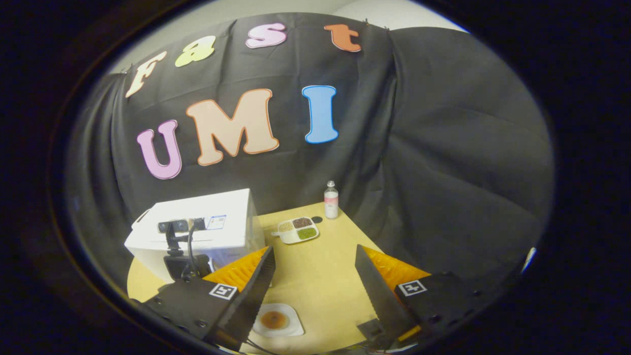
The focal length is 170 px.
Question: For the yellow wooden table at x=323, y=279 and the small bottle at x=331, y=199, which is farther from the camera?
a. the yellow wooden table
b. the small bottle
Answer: b

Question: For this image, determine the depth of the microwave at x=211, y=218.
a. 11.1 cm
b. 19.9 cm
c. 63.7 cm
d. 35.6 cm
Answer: d

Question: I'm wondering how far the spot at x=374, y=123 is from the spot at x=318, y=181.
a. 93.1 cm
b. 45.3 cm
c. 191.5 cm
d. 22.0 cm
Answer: b

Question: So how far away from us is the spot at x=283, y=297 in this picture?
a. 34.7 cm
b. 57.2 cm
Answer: a

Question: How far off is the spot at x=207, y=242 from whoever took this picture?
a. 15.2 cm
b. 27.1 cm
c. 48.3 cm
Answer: b

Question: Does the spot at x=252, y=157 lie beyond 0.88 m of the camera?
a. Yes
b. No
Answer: b

